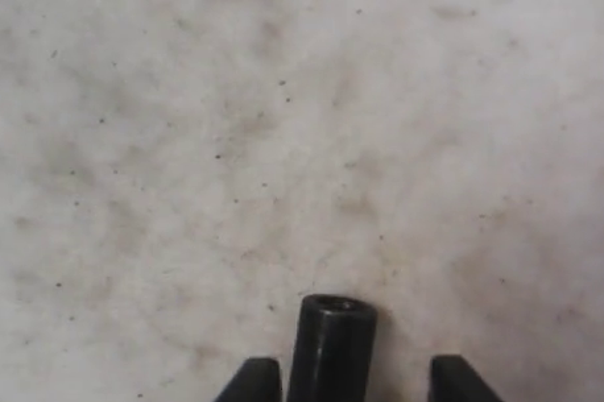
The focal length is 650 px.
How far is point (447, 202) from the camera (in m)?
0.152
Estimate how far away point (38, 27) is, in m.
0.157
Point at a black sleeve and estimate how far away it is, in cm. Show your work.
Location: (326, 377)
Edges: (290, 373), (365, 385)
Span in the image = √((365 - 290)² + (385 - 373)²) = 76 px
Physical span ≈ 1.7 cm
Depth = focal length × physical span / span in the image = 650 × 1.7 / 76 = 14.5 cm
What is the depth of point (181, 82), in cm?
15.5
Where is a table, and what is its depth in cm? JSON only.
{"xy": [129, 133], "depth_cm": 15.7}
